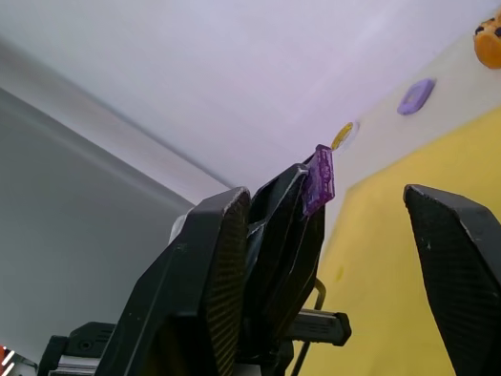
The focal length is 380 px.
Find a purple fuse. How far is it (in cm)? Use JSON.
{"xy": [318, 189], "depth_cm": 10.6}
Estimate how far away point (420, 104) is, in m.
0.632
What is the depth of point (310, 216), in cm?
11.5
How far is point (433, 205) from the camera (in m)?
0.087
